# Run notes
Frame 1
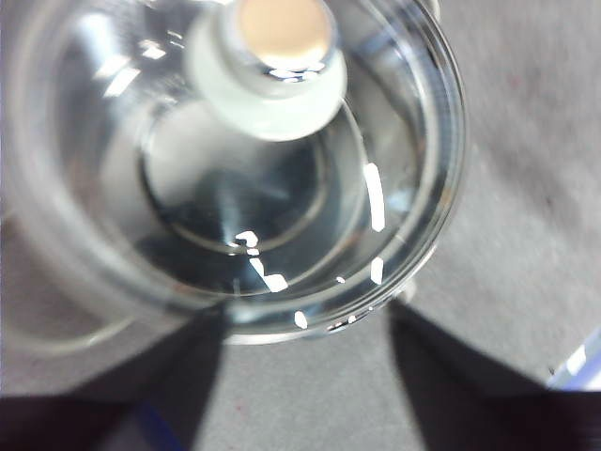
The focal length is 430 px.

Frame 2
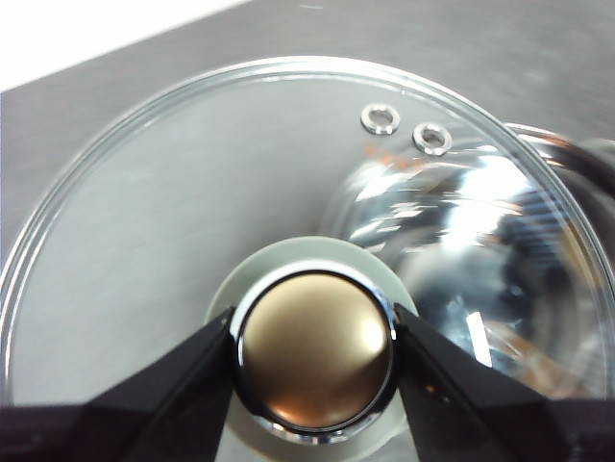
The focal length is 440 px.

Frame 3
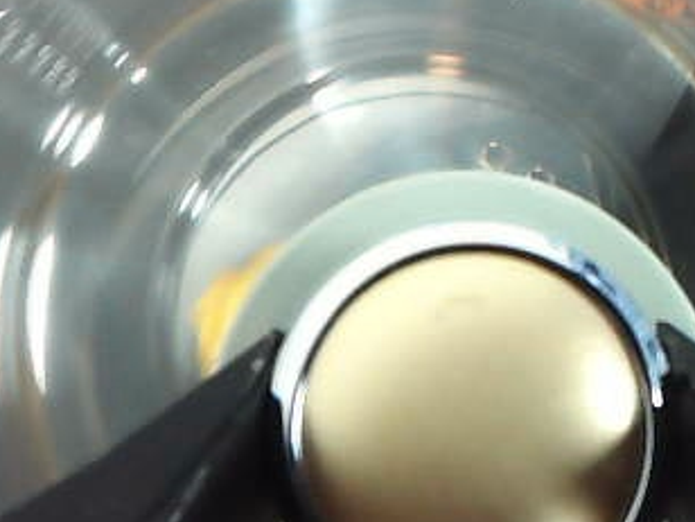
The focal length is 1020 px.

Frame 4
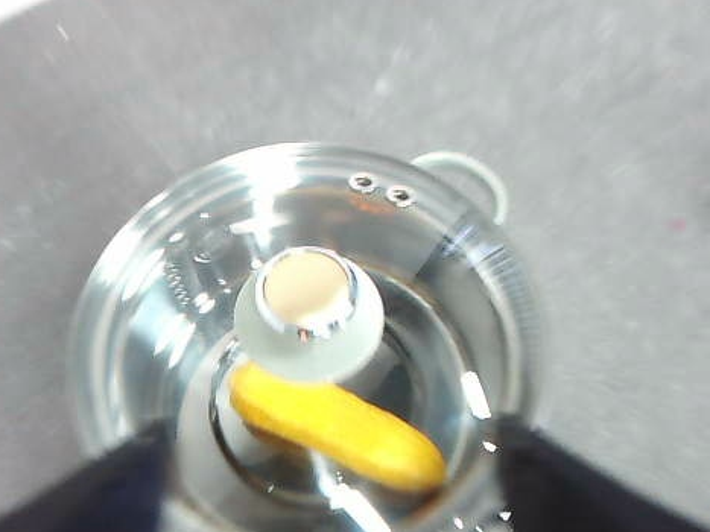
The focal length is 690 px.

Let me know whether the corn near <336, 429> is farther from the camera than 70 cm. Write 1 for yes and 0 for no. 0
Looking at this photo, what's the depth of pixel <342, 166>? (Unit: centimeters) 39.6 cm
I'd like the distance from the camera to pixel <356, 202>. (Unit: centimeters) 40.3 cm
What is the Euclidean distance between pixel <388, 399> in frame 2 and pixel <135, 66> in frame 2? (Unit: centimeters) 59.9 cm
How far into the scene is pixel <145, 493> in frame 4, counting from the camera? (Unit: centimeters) 10.9 cm
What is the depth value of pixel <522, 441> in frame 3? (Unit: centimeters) 10.6 cm
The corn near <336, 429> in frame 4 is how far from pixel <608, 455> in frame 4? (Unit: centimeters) 20.4 cm
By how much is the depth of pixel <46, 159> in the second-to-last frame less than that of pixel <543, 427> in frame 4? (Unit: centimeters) 30.8 cm
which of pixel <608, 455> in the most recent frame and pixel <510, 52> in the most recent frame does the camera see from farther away pixel <510, 52> in the most recent frame
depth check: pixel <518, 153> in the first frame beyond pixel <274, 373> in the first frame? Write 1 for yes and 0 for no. 1
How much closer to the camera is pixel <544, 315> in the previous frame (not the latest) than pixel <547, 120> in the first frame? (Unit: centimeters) 34.5 cm
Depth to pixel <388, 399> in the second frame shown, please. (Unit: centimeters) 10.6 cm
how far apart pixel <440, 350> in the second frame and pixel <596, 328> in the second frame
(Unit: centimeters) 11.4 cm
